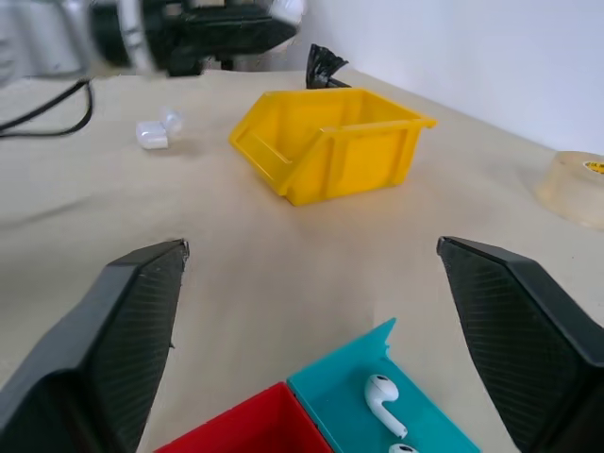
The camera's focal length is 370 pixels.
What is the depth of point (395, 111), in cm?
44.7
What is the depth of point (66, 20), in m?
0.23
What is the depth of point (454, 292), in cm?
9.6
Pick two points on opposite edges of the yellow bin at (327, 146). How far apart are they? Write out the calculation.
Real size ~ 19.2 cm
Edge pixels: (239, 151), (416, 141)
Size in the image = sqrt((416 - 239)**2 + (151 - 141)**2) = 177 px
